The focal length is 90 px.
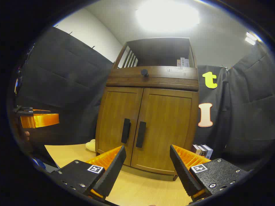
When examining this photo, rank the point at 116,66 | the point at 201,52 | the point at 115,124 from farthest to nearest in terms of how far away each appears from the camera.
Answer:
the point at 201,52 → the point at 116,66 → the point at 115,124

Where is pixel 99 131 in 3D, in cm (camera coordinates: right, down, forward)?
(-25.2, 20.3, 53.1)

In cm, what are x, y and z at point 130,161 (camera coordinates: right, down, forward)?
(-4.7, 37.0, 41.1)

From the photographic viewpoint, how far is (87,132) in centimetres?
116.3

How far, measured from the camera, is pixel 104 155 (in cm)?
10.8

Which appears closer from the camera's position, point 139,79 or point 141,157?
point 141,157

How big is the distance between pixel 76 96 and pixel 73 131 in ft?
1.780

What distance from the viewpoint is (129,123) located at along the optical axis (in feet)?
1.439

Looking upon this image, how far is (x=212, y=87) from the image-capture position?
2.695 feet

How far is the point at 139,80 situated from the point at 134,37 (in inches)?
81.08

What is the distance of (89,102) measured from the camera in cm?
127.8

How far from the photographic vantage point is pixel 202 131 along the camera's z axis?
28.81 inches

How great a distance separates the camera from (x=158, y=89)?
1.478 feet

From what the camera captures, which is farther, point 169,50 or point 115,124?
point 169,50

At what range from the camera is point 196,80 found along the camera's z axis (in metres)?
0.379

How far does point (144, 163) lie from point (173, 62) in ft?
3.413

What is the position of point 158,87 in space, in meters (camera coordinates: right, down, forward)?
(0.106, -0.092, 0.456)

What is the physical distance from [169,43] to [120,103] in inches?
28.90

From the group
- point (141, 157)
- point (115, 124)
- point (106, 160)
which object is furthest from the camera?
point (115, 124)

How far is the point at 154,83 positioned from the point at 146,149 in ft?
1.256

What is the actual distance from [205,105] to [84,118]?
5.260 feet

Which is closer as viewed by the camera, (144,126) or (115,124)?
(144,126)

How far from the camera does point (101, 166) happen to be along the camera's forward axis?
78 mm
